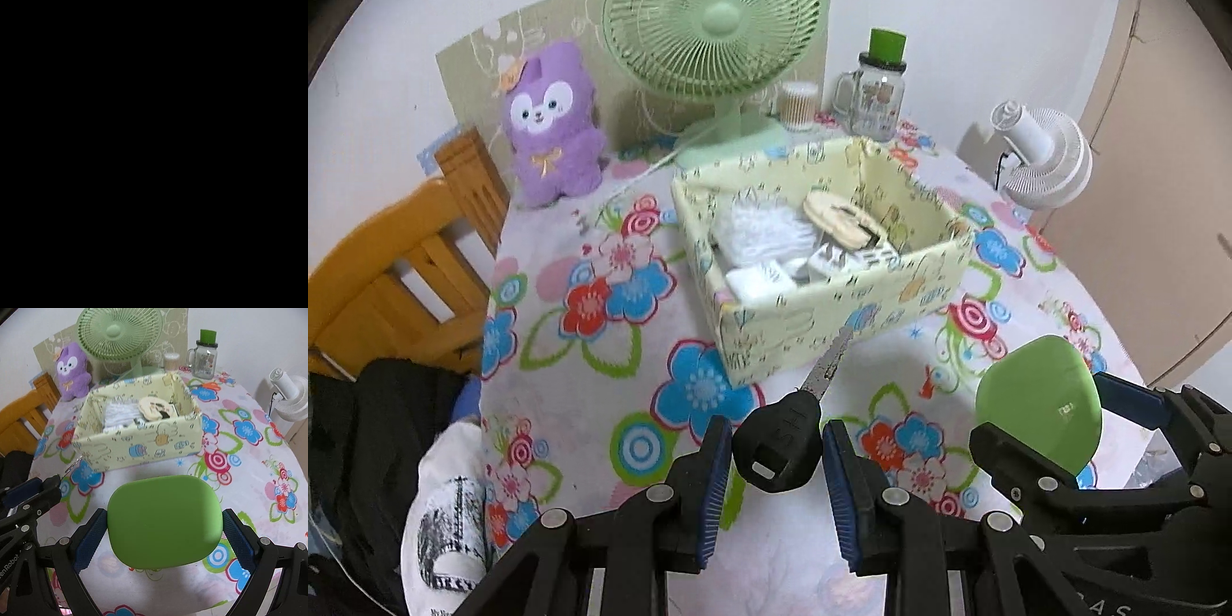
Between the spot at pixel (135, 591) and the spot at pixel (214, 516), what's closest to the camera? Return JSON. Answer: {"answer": "spot at pixel (214, 516)"}
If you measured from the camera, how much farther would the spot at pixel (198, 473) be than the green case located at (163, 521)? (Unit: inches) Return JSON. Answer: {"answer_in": 6.0}
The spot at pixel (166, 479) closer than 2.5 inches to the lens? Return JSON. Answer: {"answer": false}
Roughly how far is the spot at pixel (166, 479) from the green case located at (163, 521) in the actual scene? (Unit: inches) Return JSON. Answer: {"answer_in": 1.3}
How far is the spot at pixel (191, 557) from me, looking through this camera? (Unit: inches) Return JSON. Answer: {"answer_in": 3.5}
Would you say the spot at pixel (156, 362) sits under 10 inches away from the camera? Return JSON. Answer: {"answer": false}
